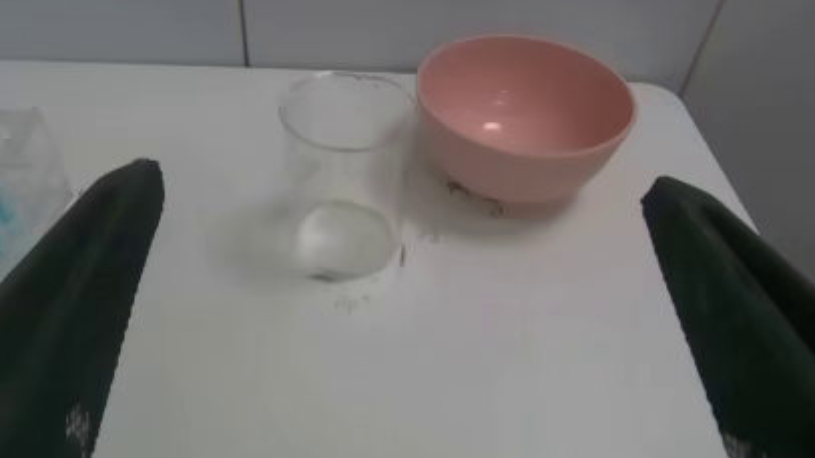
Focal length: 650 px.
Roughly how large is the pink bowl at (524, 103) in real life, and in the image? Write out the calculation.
True span ≈ 13.8 cm
Edges: (424, 119), (633, 119)
Span in the image = 633 - 424 = 209 px
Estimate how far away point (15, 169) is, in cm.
39.5
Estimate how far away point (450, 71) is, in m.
0.486
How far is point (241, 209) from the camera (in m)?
0.457
